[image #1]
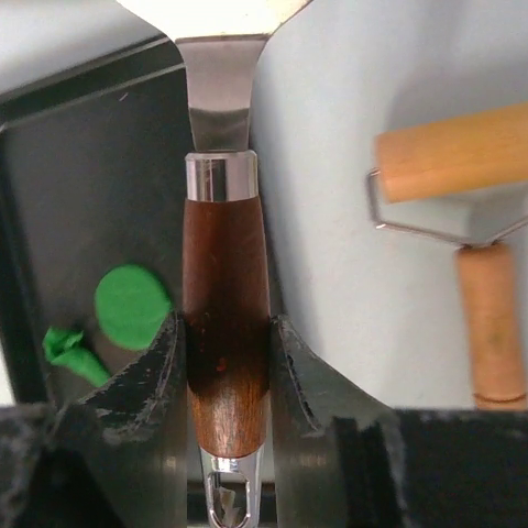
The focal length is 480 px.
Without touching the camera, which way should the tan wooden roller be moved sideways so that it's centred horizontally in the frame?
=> left
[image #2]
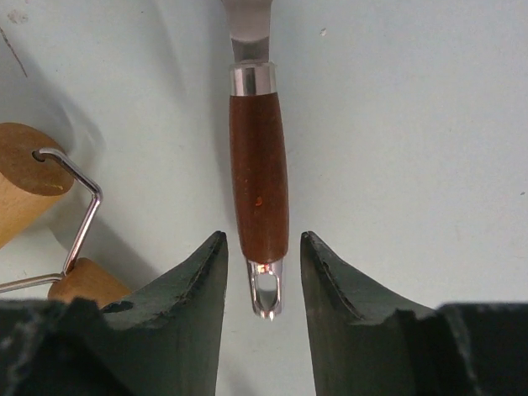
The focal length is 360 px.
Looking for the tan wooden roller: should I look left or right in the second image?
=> left
